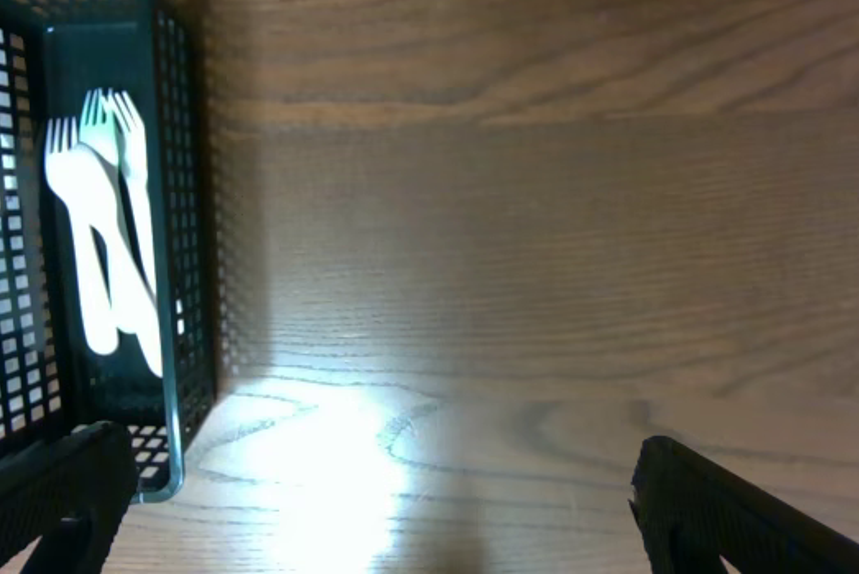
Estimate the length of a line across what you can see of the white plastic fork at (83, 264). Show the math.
True size ≈ 15.7 cm
Endpoints: (54, 121), (102, 355)
Size in pixels = √((102 − 54)² + (355 − 121)²) = 239 px
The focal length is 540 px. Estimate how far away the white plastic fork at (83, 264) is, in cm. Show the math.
Distance = focal length × true size ÷ size in pixels = 540 × 15.7 ÷ 239 = 35.5 cm
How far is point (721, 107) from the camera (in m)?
0.32
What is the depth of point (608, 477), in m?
0.36
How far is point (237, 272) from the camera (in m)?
0.36
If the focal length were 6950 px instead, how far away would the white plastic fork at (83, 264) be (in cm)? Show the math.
Distance = focal length × true size ÷ size in pixels = 6950 × 15.7 ÷ 239 = 456.5 cm
